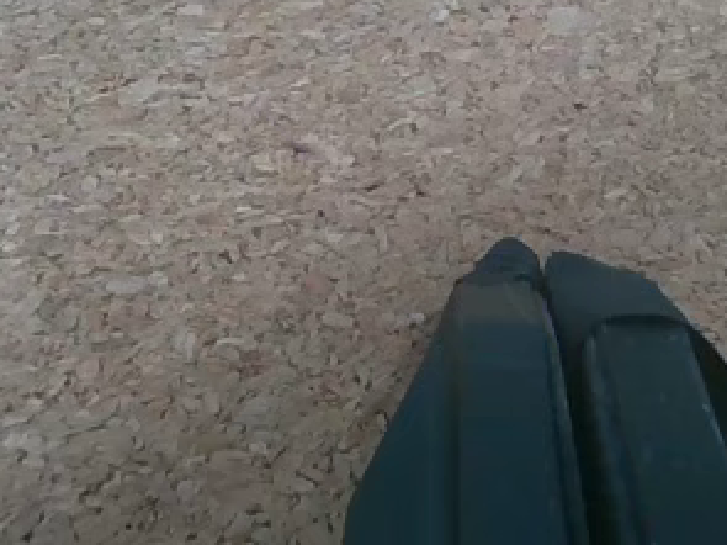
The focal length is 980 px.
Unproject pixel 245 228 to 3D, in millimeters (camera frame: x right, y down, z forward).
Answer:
(-13, -5, 108)

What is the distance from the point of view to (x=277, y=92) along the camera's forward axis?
118 millimetres

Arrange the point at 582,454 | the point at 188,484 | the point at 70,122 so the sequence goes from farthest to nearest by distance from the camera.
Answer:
the point at 70,122, the point at 188,484, the point at 582,454

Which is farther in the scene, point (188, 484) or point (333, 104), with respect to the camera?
point (333, 104)

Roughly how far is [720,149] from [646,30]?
0.02 metres

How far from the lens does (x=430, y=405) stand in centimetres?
7.5

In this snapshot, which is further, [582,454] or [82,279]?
[82,279]

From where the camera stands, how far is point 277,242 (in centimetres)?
10.7

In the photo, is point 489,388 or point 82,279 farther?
point 82,279

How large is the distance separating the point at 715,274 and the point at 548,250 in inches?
0.74

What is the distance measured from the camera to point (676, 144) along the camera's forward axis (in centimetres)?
11.4

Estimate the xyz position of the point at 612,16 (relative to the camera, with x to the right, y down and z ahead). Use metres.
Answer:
(0.033, -0.034, 0.125)

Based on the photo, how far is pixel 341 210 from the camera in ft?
0.36

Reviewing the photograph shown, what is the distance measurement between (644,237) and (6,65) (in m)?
0.08

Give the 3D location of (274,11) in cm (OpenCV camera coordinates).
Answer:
(-1.1, -3.4, 12.5)

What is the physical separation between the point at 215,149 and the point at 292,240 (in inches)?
0.61

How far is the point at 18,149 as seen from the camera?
113 millimetres

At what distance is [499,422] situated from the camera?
68 millimetres

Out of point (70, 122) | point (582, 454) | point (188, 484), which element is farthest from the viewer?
point (70, 122)

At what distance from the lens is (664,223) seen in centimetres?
10.8

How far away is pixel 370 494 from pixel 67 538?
35 mm

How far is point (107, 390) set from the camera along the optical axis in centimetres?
9.9
